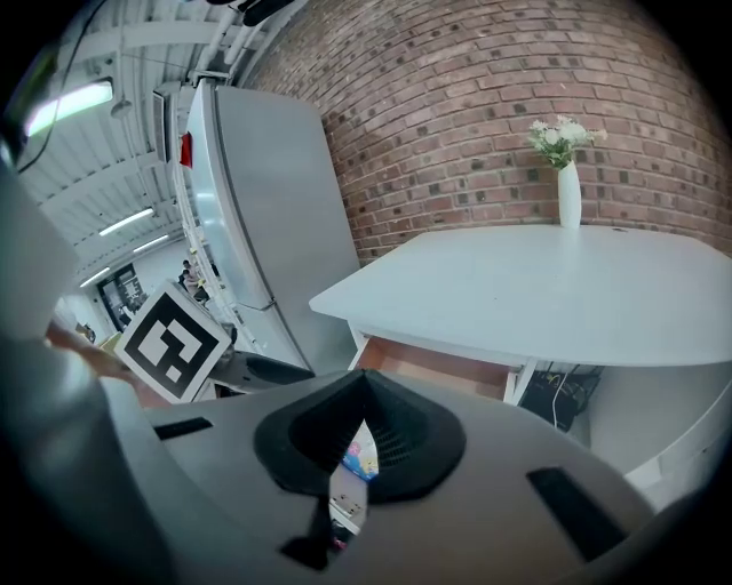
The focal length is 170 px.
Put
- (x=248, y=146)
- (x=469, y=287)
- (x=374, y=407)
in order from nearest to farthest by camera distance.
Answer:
(x=374, y=407)
(x=469, y=287)
(x=248, y=146)

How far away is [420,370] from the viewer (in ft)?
1.177

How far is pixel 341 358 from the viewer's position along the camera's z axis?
2.736ft

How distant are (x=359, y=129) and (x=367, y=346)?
0.905 metres

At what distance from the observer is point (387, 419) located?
0.076 m

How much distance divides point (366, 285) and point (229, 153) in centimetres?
60.6

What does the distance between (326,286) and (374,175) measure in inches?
21.79

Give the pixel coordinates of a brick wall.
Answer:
(480, 102)

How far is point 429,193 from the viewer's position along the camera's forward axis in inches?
24.79

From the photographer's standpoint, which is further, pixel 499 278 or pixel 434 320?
pixel 499 278

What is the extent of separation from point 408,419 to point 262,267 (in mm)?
595

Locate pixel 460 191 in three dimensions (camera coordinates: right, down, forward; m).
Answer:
(0.352, -0.369, 0.558)

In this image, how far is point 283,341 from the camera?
0.595 m

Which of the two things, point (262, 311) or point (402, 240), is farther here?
point (402, 240)

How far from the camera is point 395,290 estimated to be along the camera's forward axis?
265 millimetres

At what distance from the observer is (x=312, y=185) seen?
2.169 feet

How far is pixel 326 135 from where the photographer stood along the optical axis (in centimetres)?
73.8

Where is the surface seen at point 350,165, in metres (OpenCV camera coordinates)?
(-0.077, -0.618, 0.757)
